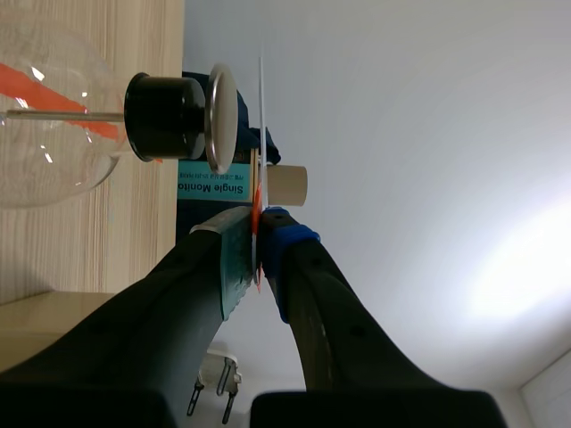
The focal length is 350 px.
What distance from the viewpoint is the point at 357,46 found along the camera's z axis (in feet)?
2.82

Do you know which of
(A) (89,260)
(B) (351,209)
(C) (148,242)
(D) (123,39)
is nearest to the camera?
(A) (89,260)

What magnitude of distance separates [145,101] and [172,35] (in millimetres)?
420

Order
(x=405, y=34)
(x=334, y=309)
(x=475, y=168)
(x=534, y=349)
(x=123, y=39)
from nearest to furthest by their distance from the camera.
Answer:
(x=334, y=309) < (x=123, y=39) < (x=405, y=34) < (x=475, y=168) < (x=534, y=349)

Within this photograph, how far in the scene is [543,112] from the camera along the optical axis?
0.94 m

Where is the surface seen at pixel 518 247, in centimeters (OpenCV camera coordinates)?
(85.5, 13.4, 129.5)

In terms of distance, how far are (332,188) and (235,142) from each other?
1012 millimetres

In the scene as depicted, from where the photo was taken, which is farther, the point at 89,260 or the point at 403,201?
the point at 403,201

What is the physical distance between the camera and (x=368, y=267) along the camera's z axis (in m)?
1.45

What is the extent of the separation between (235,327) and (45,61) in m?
1.78

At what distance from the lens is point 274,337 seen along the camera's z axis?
192.0 cm

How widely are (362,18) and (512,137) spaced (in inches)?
22.12

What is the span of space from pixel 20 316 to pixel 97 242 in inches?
5.11

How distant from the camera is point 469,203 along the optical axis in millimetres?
1175

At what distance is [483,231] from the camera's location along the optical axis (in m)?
1.25

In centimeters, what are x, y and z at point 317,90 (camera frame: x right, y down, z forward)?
(7.0, -32.8, 94.1)

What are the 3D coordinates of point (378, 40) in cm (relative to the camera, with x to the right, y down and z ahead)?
(21.5, -42.0, 84.7)

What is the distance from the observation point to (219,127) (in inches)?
5.74

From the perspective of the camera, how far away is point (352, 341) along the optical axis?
0.06 meters

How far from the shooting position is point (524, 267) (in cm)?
136.9

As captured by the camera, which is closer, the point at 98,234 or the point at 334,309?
the point at 334,309

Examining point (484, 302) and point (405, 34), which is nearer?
point (405, 34)

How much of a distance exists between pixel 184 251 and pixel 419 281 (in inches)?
60.58
